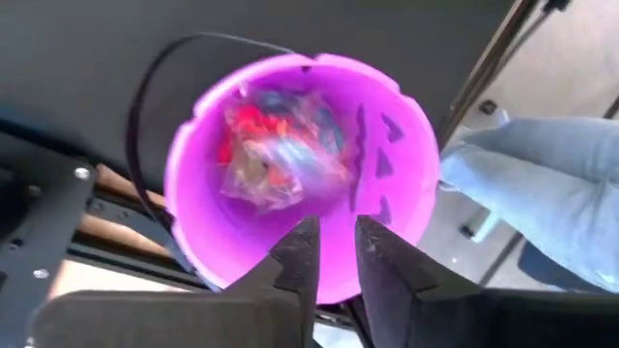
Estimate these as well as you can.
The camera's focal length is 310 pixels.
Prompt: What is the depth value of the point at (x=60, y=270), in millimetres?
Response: Approx. 293 millimetres

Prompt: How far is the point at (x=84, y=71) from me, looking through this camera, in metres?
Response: Approx. 0.253 metres

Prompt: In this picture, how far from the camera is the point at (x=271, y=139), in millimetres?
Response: Approx. 293 millimetres

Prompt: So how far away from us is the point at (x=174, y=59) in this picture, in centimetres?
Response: Approx. 26.7 centimetres

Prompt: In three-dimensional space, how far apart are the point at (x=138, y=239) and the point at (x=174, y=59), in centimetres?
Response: Approx. 17.6 centimetres

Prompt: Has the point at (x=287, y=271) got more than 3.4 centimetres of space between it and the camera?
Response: Yes

